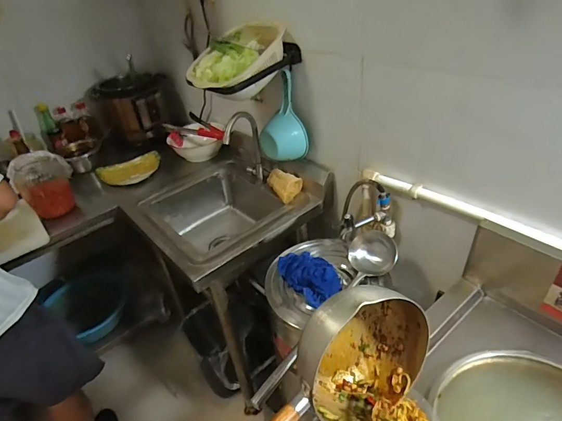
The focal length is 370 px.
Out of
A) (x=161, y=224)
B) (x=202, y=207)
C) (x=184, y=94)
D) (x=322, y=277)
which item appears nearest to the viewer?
(x=322, y=277)

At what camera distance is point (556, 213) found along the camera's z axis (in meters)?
0.688

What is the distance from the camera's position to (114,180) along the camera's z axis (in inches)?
52.31

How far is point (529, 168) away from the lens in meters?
0.711

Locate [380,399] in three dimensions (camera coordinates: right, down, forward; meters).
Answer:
(0.148, 0.284, 0.559)

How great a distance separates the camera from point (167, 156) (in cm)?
139.8

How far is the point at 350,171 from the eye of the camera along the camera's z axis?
103.6 cm

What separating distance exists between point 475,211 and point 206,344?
1056 millimetres

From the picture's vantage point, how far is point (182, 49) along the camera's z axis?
1.471 metres

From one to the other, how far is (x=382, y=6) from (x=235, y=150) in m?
0.741

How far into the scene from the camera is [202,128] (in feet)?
4.711

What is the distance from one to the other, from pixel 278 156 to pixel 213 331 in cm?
75.6

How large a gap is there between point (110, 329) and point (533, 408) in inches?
54.73

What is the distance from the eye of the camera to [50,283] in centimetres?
154.6

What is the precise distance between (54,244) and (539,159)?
49.44 inches

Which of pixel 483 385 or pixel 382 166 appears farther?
pixel 382 166

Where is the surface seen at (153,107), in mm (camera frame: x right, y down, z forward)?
(-496, -401, 1451)

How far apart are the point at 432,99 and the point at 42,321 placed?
1022mm

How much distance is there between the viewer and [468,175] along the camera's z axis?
2.678 feet

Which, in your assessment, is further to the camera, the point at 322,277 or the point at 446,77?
the point at 322,277

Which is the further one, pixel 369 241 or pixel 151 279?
pixel 151 279

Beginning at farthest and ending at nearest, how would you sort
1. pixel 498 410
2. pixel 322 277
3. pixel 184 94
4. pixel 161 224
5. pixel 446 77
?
1. pixel 184 94
2. pixel 161 224
3. pixel 322 277
4. pixel 446 77
5. pixel 498 410

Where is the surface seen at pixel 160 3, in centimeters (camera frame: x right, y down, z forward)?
(-45.6, -78.2, 140.9)
